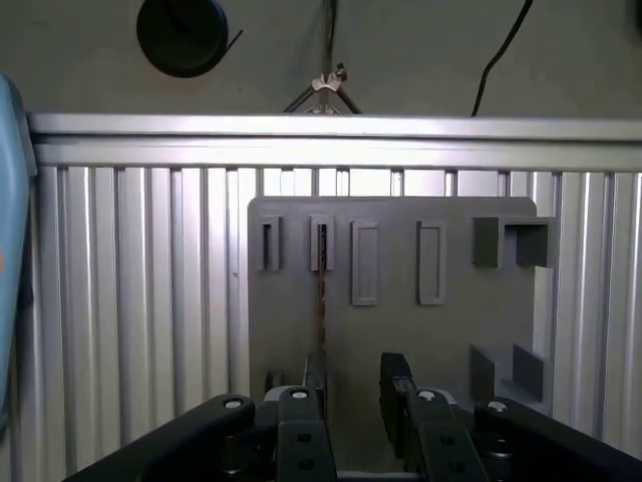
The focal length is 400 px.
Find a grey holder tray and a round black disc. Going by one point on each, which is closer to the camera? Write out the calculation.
Grey holder tray: pixel (431, 275), depth ≈ 27.5 cm
Round black disc: pixel (182, 32), depth ≈ 101.8 cm
Comparison: 27.5 < 101.8
Closer: grey holder tray
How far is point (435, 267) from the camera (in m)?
0.275
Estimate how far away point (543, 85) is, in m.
1.078
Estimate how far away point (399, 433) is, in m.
0.119
